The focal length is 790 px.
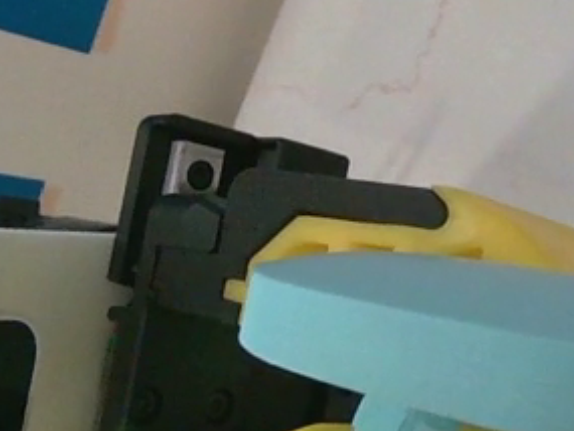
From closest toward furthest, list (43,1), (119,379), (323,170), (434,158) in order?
(119,379) → (323,170) → (434,158) → (43,1)

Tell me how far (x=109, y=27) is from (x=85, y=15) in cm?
2.3

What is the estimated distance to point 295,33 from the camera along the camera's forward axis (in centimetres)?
68.4

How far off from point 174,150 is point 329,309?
9.3 cm

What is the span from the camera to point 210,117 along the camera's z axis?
2.587ft

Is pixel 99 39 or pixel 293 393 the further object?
pixel 99 39

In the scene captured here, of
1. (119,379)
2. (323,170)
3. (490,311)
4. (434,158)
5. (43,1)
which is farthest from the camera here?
(43,1)

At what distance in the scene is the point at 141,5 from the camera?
703 millimetres

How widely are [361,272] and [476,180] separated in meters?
0.431

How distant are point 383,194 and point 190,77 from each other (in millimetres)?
662

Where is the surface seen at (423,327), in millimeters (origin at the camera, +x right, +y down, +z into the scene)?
(11, 9, 64)

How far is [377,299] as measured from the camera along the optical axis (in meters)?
0.069

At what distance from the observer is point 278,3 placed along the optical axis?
0.754 metres

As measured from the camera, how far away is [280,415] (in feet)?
0.523

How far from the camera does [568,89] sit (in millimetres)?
447

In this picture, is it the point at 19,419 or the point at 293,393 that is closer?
the point at 19,419

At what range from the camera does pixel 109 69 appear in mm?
719

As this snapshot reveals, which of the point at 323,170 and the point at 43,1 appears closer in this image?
the point at 323,170

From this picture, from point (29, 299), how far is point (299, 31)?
0.563m

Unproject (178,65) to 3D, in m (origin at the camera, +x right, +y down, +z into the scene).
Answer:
(-0.099, -0.140, 0.746)

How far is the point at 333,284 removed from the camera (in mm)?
75

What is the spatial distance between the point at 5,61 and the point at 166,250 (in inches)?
23.08

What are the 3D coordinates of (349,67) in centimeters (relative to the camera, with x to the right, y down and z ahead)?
(5.0, -11.7, 61.7)
